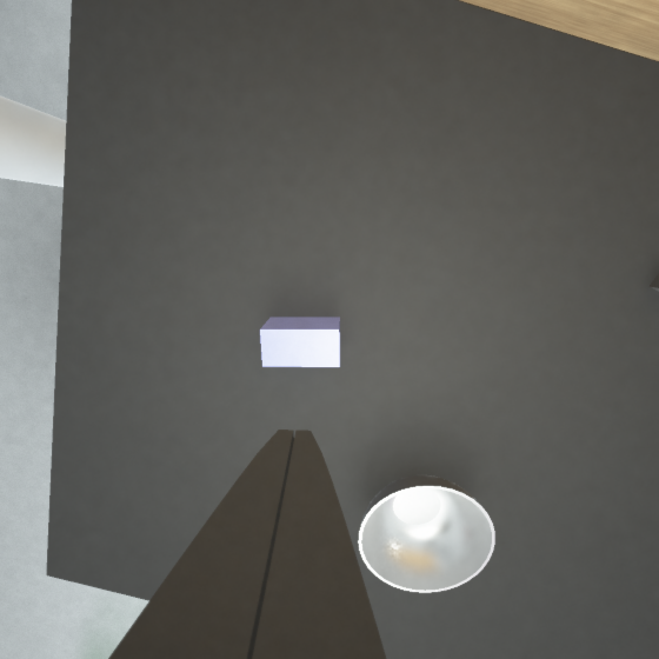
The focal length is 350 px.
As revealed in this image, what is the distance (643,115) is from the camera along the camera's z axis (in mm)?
287

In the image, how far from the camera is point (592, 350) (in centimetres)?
34.4

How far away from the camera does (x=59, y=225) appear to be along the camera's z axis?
4.140ft

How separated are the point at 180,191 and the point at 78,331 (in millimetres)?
186

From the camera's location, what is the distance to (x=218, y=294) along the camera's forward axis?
1.137 ft

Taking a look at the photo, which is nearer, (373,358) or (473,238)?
(473,238)

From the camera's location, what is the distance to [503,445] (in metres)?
0.378

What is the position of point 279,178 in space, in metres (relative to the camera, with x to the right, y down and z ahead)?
(-0.045, -0.137, 0.314)

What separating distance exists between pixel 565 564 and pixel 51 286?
5.538ft

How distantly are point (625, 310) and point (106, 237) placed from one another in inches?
19.82

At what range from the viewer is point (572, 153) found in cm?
29.7

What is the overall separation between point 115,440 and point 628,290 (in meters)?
0.558

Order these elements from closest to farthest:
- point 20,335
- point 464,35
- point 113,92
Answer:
point 464,35, point 113,92, point 20,335

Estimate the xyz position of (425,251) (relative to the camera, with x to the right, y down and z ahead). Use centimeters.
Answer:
(9.0, -7.3, 32.5)

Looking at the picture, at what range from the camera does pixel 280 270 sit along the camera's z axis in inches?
13.25

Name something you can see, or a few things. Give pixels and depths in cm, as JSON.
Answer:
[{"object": "bowl", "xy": [425, 534], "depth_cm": 40.8}, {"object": "block", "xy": [300, 341], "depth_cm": 30.9}]

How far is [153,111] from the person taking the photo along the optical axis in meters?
0.303

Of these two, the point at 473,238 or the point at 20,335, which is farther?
the point at 20,335
